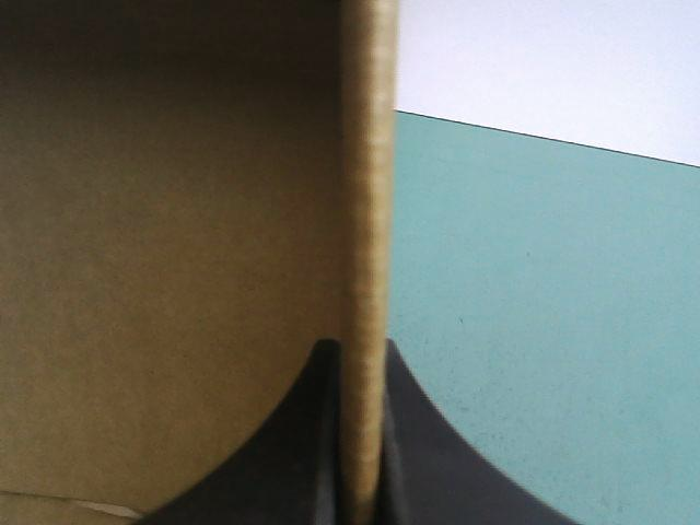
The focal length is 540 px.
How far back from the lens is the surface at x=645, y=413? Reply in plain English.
The range from the camera to the surface at x=645, y=413 is 40.1 cm.

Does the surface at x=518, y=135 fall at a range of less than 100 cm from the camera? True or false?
true

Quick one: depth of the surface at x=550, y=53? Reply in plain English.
The surface at x=550, y=53 is at a depth of 53.4 cm.

